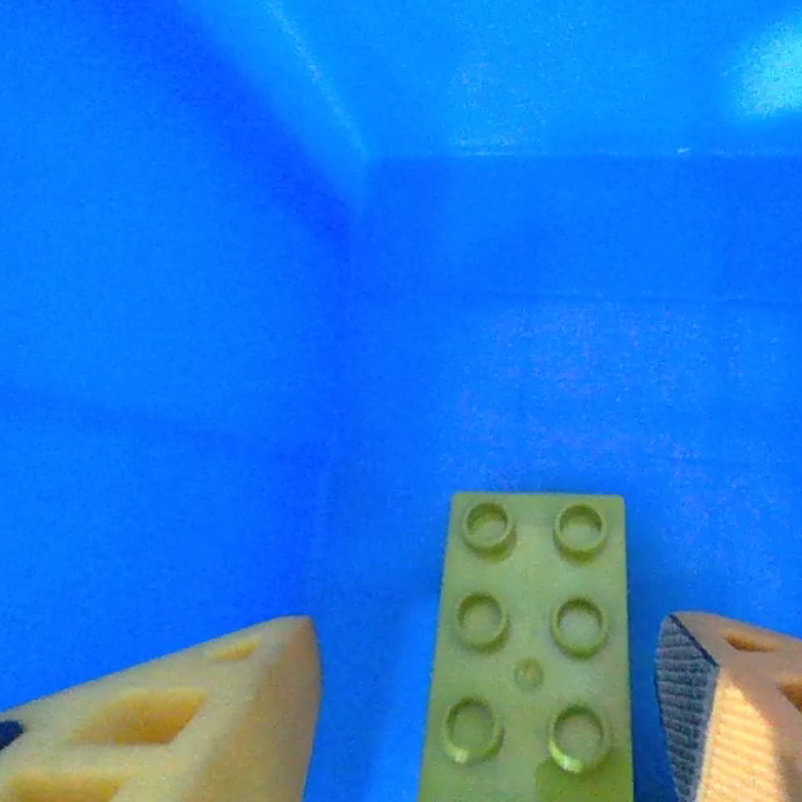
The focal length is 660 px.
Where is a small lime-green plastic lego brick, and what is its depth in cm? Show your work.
Location: (528, 722)
Edges: (436, 647), (627, 647)
Size in the image = 627 - 436 = 191 px
Physical size ~ 3.1 cm
Depth = focal length * physical size / size in the image = 660 * 3.1 / 191 = 10.7 cm
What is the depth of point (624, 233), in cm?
14.6
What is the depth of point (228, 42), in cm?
10.7
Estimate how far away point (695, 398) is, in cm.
13.7
